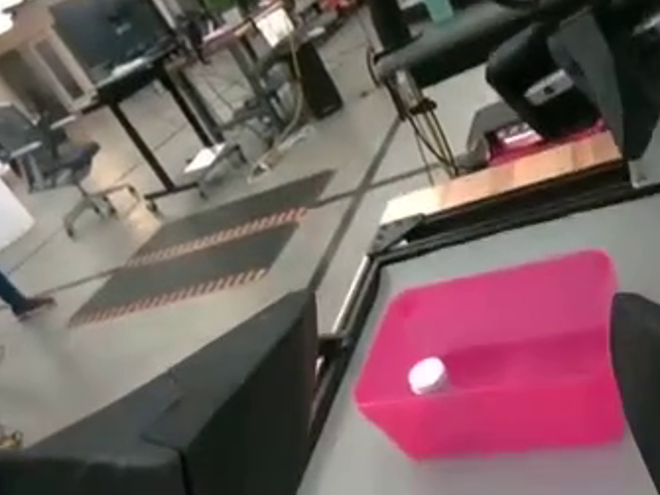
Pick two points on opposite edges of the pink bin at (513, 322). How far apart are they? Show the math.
Actual size ≈ 13.7 cm
Edge pixels: (479, 274), (495, 453)
Size in pixels = √((495 − 479)² + (453 − 274)²) = 180 px
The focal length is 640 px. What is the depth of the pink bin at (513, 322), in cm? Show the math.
Distance = focal length × actual size / size in pixels = 640 × 13.7 / 180 = 48.7 cm
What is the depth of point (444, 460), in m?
0.45
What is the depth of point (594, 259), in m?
0.47
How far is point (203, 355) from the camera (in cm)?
7.9
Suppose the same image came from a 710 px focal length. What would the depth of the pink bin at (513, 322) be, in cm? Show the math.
Distance = focal length × actual size / size in pixels = 710 × 13.7 / 180 = 54.0 cm
